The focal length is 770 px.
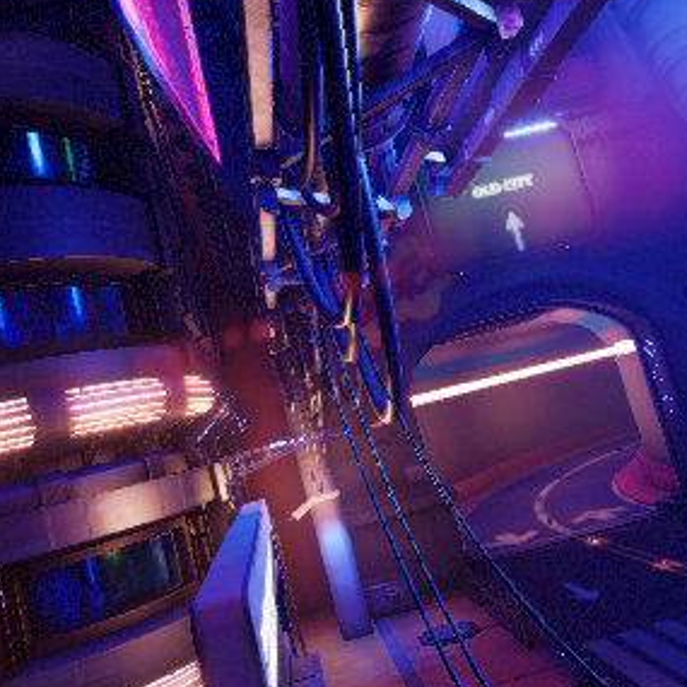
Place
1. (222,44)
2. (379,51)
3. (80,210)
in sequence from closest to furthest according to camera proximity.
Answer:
1. (222,44)
2. (379,51)
3. (80,210)

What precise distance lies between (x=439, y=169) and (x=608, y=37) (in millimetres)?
31829

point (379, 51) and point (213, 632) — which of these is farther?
point (379, 51)

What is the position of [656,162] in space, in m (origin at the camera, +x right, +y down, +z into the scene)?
(14.52, -8.56, 36.67)

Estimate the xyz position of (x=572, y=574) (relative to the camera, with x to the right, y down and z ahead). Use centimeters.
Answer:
(893, 905, 3154)

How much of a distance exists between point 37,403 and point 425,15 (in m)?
8.20

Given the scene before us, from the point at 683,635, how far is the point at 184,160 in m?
18.8

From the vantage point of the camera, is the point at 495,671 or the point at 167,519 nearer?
the point at 167,519

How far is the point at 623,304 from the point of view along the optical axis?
38.4 meters

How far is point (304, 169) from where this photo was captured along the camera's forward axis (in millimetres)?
6833

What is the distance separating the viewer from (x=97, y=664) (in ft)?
39.0

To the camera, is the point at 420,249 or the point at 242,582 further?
the point at 420,249

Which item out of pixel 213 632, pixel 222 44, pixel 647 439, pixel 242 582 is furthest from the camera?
pixel 647 439

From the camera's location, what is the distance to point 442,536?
109 ft

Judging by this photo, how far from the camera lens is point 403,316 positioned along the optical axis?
34.8m

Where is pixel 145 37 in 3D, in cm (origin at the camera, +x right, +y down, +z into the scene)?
(-261, -402, 978)

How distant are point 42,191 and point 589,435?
68.9 meters

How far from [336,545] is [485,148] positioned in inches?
899

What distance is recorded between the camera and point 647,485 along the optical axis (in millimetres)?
46174

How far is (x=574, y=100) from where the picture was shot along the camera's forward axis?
39796 millimetres

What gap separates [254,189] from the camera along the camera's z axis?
346 inches

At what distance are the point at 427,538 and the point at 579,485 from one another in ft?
76.4

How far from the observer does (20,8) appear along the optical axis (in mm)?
12084
